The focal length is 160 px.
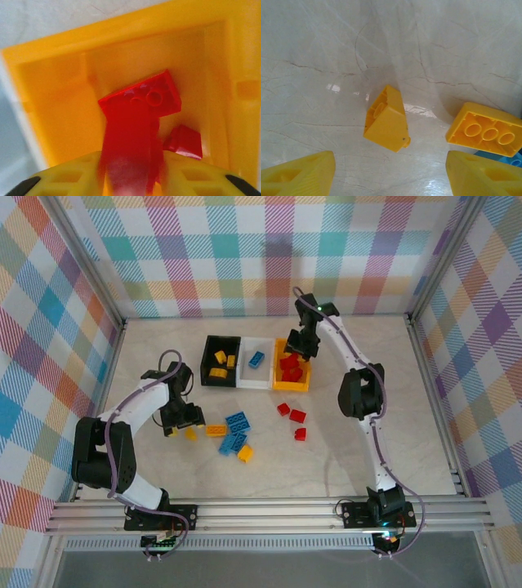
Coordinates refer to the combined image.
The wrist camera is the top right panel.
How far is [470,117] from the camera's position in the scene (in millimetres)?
119

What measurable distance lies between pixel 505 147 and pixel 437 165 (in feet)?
0.22

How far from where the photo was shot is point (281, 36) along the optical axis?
0.347ft

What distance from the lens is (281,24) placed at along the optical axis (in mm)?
102

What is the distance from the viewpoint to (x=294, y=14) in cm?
10.0

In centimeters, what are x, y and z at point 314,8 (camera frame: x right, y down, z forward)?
(-4.6, -5.6, 9.9)

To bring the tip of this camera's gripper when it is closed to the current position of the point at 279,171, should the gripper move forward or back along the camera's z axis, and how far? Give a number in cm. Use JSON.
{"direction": "back", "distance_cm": 2.4}

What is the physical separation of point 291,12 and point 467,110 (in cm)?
13.5

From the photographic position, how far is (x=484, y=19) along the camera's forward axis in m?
0.10

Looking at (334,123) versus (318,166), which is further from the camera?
(334,123)

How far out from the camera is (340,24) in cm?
10.4

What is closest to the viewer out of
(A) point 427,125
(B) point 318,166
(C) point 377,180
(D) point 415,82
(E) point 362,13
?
(B) point 318,166

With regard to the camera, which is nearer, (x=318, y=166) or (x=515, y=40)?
(x=318, y=166)

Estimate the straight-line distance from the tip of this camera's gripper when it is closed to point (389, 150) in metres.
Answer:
0.07

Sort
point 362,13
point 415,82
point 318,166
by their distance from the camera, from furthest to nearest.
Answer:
point 415,82, point 362,13, point 318,166

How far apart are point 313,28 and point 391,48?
0.174ft

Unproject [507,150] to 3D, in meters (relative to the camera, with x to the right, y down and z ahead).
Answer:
(0.100, 0.044, 0.134)

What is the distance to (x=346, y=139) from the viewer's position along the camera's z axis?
0.15 m

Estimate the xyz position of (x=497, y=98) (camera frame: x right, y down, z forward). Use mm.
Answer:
(92, 0, 135)

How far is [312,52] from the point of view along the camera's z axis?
11.1 centimetres

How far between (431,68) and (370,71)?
0.04 meters

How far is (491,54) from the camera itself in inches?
4.58

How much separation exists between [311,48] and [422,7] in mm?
79

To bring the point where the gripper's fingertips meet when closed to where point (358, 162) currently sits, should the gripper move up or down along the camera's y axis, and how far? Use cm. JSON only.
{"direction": "down", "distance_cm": 3.1}

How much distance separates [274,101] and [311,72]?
42mm

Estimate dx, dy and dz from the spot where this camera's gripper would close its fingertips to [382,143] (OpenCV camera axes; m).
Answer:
(-0.005, -0.004, 0.018)
